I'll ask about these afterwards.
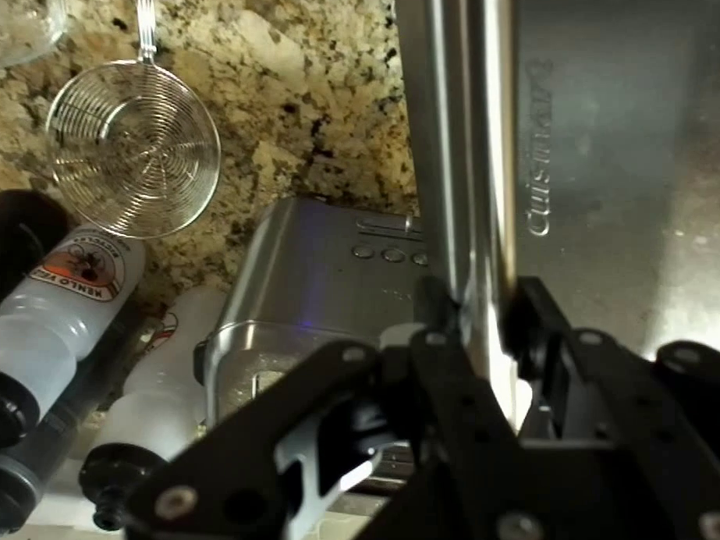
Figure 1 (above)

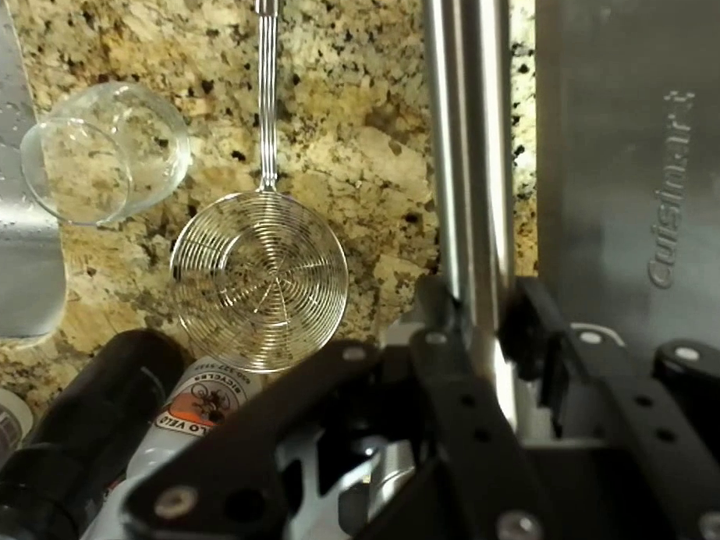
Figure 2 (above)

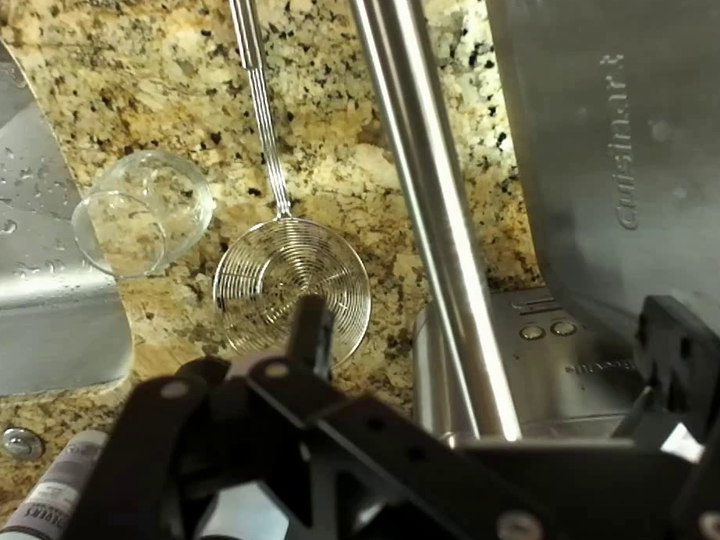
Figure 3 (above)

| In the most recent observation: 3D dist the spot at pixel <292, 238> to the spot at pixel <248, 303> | 0.08 metres. |
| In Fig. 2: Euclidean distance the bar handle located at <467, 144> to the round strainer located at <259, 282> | 0.37 metres. |
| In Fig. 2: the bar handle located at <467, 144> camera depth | 0.13 metres. |
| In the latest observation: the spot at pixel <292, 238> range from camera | 0.52 metres. |
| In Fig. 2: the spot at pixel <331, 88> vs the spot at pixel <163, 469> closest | The spot at pixel <163, 469>. |
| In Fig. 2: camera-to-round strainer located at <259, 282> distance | 0.49 metres. |
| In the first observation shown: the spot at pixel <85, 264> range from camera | 0.49 metres. |
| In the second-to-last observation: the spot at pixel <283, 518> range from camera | 0.09 metres. |
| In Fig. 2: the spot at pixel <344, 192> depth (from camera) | 0.45 metres. |
